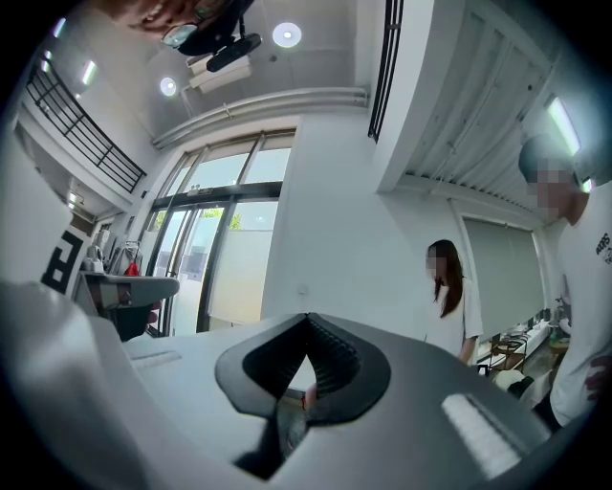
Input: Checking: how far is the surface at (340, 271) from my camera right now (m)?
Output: 1.330 meters from the camera.
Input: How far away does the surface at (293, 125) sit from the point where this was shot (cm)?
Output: 281.1 centimeters, roughly.
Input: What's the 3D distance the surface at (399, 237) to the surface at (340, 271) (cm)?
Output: Just about 72.9 centimeters.
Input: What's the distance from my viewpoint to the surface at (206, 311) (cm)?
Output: About 159.0 centimeters.
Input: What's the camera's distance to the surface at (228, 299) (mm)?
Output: 1685 millimeters, roughly.
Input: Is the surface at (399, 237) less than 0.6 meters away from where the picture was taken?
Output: No.
